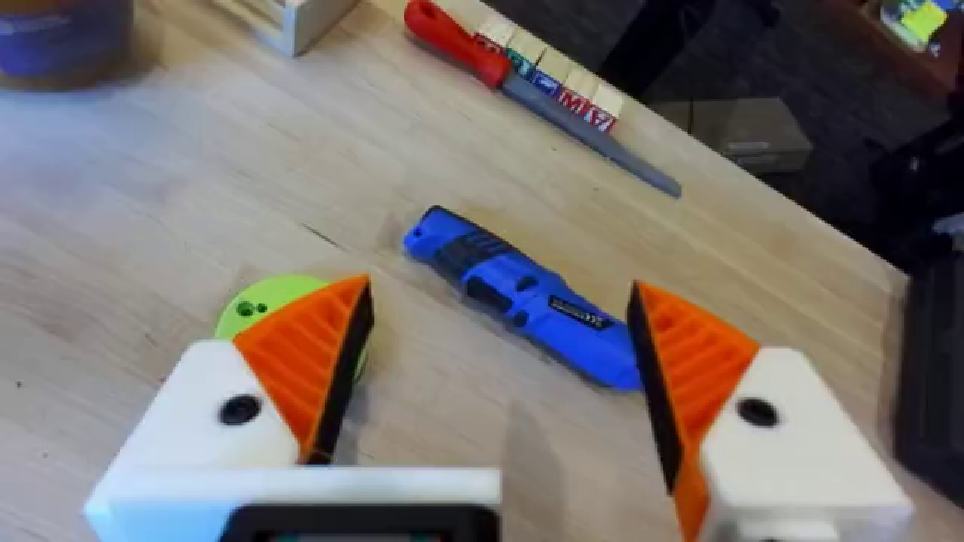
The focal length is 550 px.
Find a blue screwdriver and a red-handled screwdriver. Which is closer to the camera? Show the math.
Blue screwdriver: at (518, 294), depth ≈ 38.4 cm
Red-handled screwdriver: at (469, 44), depth ≈ 49.0 cm
Compare the depths: 38.4 < 49.0
Closer to the camera: blue screwdriver
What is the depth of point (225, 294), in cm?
35.4
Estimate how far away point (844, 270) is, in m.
0.58
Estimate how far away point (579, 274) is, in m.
0.46
